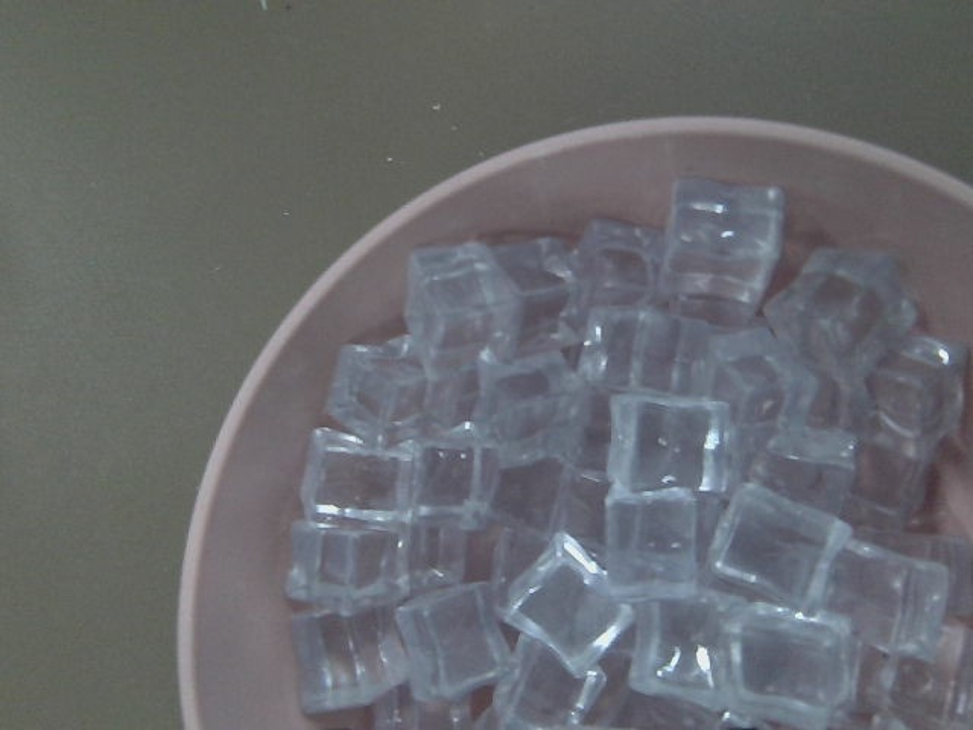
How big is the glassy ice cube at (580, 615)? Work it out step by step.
True span ≈ 2.6 cm
Opposite edges: (528, 569), (610, 642)
Apparent span = √((610 − 528)² + (642 − 569)²) = 110 px
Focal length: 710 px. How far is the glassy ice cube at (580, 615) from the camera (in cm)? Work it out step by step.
Distance from the camera = focal length × true span ÷ apparent span = 710 × 2.6 ÷ 110 = 16.8 cm
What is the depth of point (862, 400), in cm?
16.8
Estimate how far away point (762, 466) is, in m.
0.167
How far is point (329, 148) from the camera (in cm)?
26.2
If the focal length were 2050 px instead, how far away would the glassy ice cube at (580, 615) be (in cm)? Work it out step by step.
Distance from the camera = focal length × true span ÷ apparent span = 2050 × 2.6 ÷ 110 = 48.5 cm
